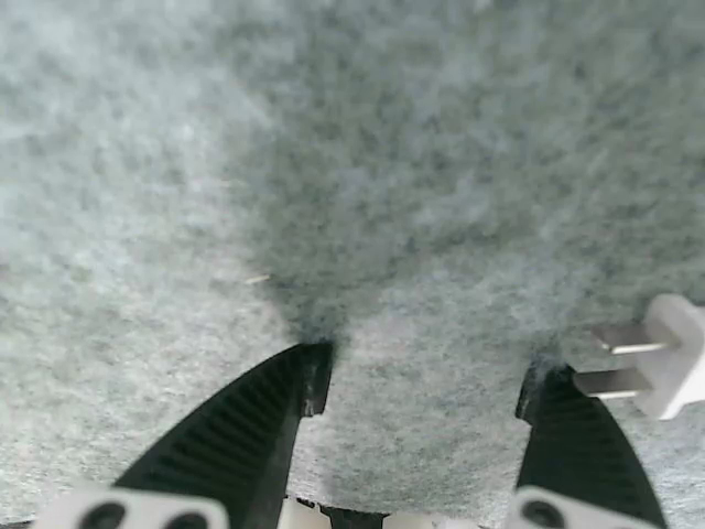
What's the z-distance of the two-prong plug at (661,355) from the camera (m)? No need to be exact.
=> 0.11 m
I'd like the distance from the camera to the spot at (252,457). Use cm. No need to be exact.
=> 9 cm
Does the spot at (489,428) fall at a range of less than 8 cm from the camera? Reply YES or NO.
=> NO
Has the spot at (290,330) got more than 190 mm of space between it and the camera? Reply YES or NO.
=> NO
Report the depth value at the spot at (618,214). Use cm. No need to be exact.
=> 8 cm
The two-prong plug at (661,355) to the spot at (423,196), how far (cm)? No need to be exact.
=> 7 cm
